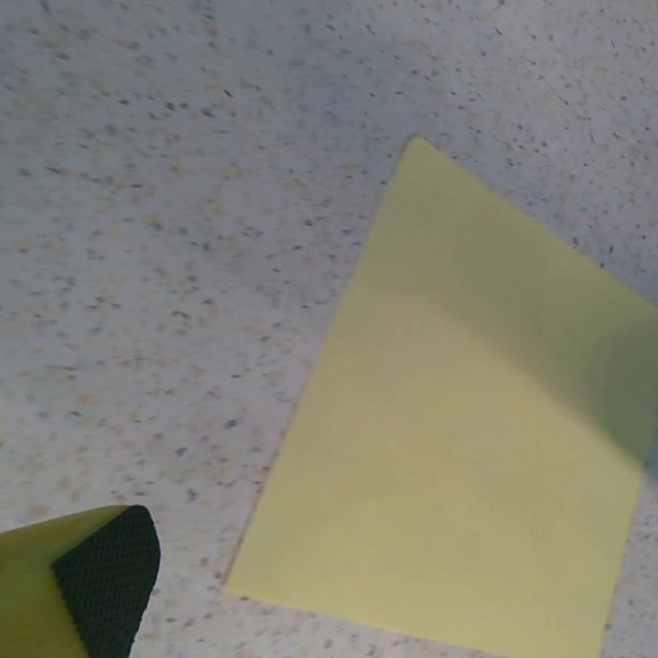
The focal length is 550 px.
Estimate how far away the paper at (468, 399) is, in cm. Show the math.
Actual size ≈ 19.6 cm
Endpoints: (409, 633), (517, 210)
Apparent size = sqrt((517 - 409)^2 + (633 - 210)^2) = 437 px
Depth = focal length * actual size / apparent size = 550 * 19.6 / 437 = 24.7 cm
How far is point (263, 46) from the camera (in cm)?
21.1
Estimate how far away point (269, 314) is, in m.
0.20
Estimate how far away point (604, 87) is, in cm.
30.4
